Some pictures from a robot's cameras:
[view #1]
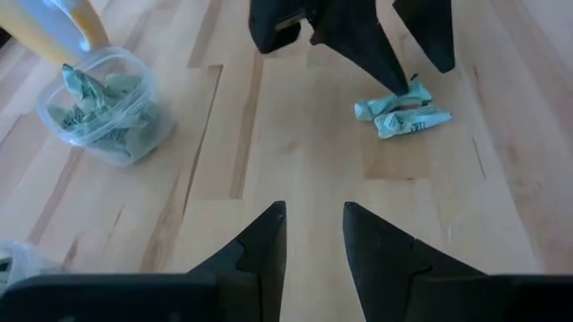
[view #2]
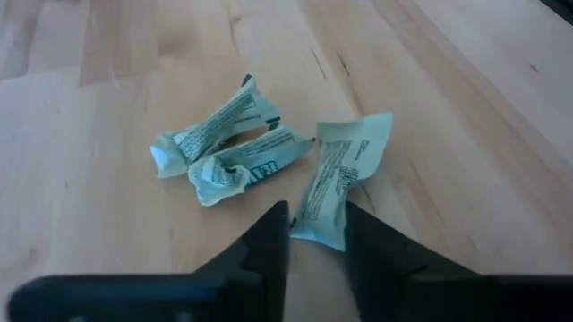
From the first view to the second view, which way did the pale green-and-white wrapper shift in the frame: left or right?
left
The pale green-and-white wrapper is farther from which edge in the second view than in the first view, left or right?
right
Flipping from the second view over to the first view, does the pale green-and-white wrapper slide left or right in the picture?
right
